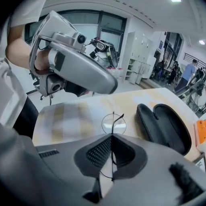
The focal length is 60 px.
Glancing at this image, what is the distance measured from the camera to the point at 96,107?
0.184 m

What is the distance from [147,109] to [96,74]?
0.526 feet

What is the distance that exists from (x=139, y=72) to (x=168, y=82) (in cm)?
218.6

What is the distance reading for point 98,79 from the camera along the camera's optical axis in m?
0.072

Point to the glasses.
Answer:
(114, 120)

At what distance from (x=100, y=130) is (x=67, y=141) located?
0.077 m

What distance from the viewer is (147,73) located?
2003 mm

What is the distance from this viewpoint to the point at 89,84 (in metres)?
0.075

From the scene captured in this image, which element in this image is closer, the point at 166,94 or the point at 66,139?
the point at 66,139

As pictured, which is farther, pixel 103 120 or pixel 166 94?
pixel 166 94

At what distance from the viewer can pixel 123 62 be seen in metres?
1.944

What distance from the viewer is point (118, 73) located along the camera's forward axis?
211.0 cm

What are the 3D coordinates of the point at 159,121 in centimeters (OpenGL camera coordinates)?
(16.0, -5.4, -12.4)

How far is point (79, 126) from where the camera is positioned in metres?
0.142

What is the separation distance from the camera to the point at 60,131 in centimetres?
13.0

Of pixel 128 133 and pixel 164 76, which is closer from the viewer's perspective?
pixel 128 133

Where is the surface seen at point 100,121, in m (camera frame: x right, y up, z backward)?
(-0.007, -0.046, -0.151)

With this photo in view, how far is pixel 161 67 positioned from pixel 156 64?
0.341 m
